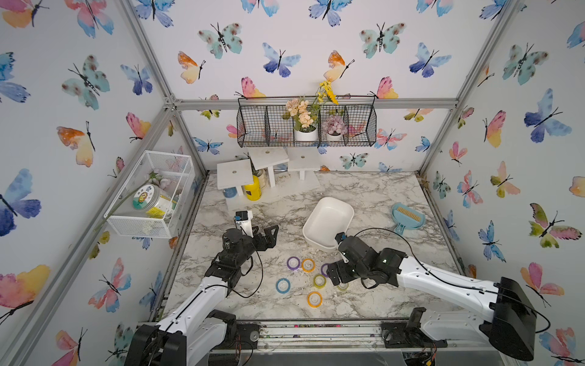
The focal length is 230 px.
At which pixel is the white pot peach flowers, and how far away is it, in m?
(304, 114), 0.820 m
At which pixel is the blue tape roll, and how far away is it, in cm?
(277, 288), 85.0 cm
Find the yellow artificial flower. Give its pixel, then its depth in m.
(327, 91), 0.829 m
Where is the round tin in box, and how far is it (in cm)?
(148, 196), 64.3 cm
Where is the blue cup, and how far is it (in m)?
(231, 192), 1.077 m
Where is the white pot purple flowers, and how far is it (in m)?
(335, 126), 0.889 m
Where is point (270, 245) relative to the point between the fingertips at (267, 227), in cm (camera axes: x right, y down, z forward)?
2.1, 4.7, -8.7
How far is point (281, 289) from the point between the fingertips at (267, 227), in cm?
23.8
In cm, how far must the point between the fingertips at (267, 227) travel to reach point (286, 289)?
24.2
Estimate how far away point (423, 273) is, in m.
0.511
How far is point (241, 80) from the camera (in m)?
0.908
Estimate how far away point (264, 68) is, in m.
0.872
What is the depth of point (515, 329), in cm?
39.2
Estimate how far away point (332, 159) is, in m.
1.224
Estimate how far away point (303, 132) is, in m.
0.929
